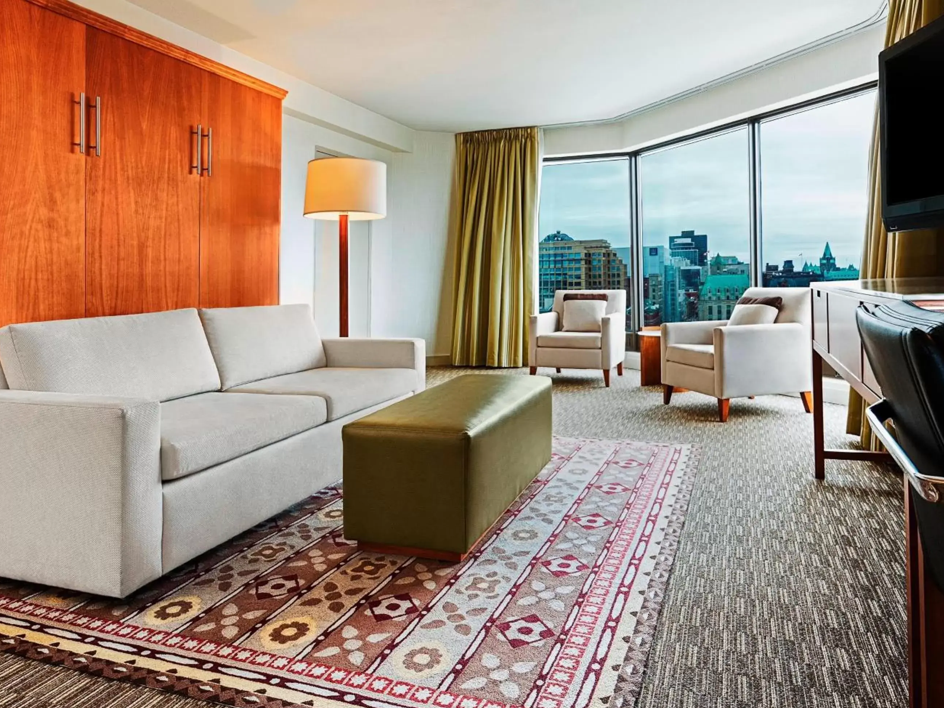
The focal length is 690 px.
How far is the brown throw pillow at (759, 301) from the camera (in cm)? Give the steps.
Opposite edges: (739, 298), (782, 306)
Real size ~ 29.1 cm
Size in pixels = sqrt((782 - 739)**2 + (306 - 298)**2) = 44 px
Depth = focal length * real size / size in pixels = 690 * 29.1 / 44 = 456.3 cm
